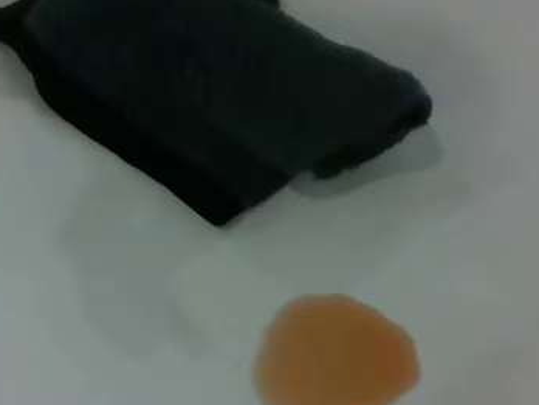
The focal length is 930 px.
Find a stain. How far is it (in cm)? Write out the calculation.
Position in the image: (335, 362)
Edges: (260, 392), (396, 324)
Apparent span = sqrt((396 - 260)^2 + (392 - 324)^2) = 152 px
True span: about 4.3 cm
Distance from the camera = focal length * true span / apparent span = 930 * 4.3 / 152 = 26.3 cm
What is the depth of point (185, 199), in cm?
28.5
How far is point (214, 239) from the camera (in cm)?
28.2
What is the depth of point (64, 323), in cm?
27.3
